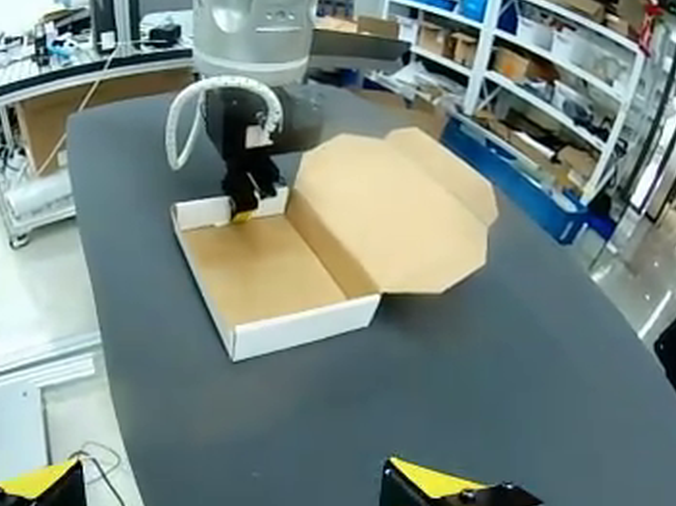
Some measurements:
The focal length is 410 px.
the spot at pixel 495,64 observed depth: 107.8 inches
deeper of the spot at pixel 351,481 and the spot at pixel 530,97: the spot at pixel 530,97
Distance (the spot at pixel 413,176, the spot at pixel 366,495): 13.4 inches
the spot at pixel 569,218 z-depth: 84.9 inches
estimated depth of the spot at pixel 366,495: 10.2 inches
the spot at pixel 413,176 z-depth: 18.3 inches
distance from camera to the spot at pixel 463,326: 16.7 inches
